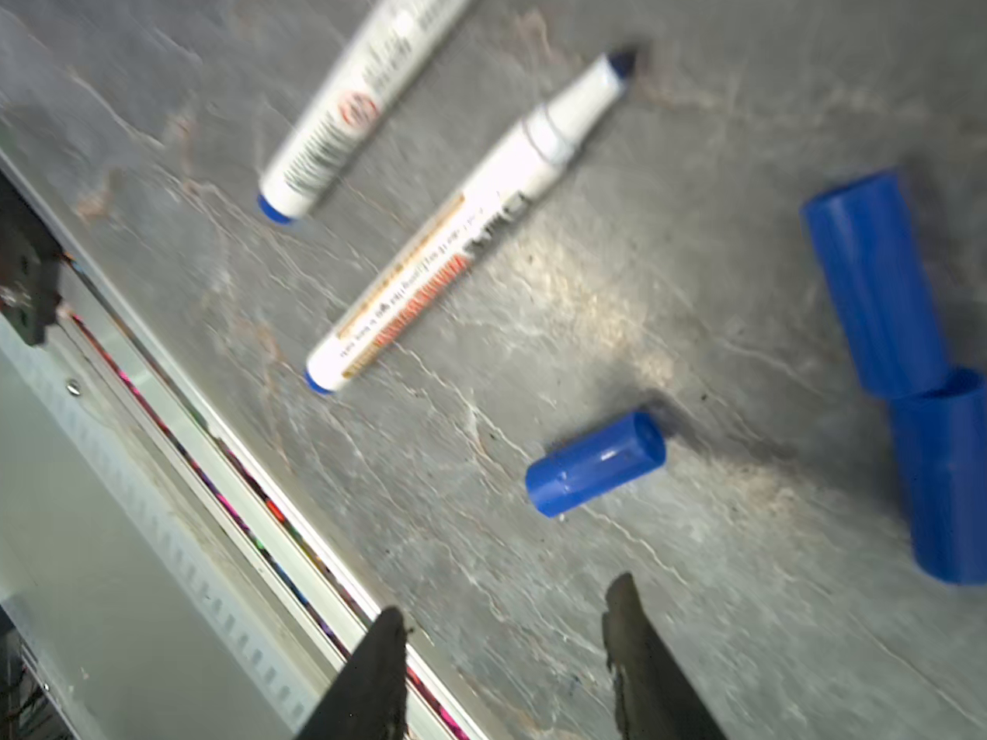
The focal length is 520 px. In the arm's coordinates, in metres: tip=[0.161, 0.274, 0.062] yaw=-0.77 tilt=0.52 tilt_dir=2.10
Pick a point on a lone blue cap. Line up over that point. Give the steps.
Lone blue cap: pixel (596, 462)
Spot straight below the gripper: (581, 512)
Error right in the image ≈ 0.002 m
Error up in the image ≈ 0.013 m
Image right, in the arm's axes = (cos(yaw), sin(yaw)) = (cos(-0.77), sin(-0.77)) = (0.718, -0.696)
Image up, in the arm's axes = (-sin(yaw), cos(yaw)) = (0.696, 0.718)
Move = error right × image right + error up × image up = 0.002 × (0.718, -0.696) + 0.013 × (0.696, 0.718) = (0.010, 0.008) m
Goal = tip + move = (0.161, 0.274) + (0.010, 0.008) = (0.171, 0.282) m
Distance to move = √(0.010² + 0.008²) = 0.013 m
Already lined up (within 0.02 m)? 0.013 < 0.02, so yes
